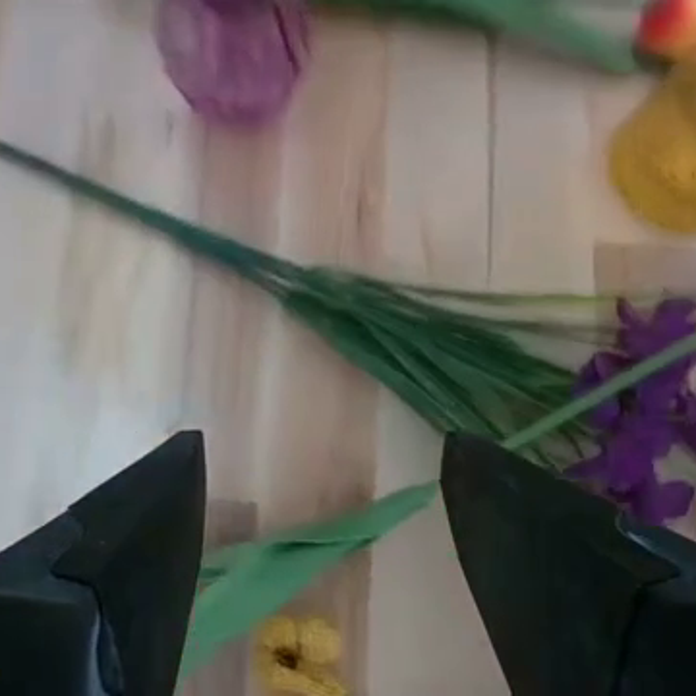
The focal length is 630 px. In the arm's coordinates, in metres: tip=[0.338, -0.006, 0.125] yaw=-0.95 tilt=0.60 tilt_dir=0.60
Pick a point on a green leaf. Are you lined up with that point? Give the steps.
Green leaf: pixel (281, 567)
Spot straight below the gripper: (292, 492)
Offset right in the image ≈ -0.005 m
Offset up in the image ≈ -0.026 m
Image right, in the arm's axes = (cos(yaw), sin(yaw)) = (cos(-0.95), sin(-0.95)) = (0.582, -0.813)
Image up, in the arm's axes = (-sin(yaw), cos(yaw)) = (0.813, 0.582)
Move = offset right × image right + offset up × image up = -0.005 × (0.582, -0.813) + (-0.026) × (0.813, 0.582) = (-0.024, -0.011) m
New position = tip + move = (0.338, -0.006) + (-0.024, -0.011) = (0.314, -0.017) m
Distance to move = √((-0.024)² + (-0.011)²) = 0.026 m
Lined up (within 0.02 m)? 0.026 ≥ 0.02, so no
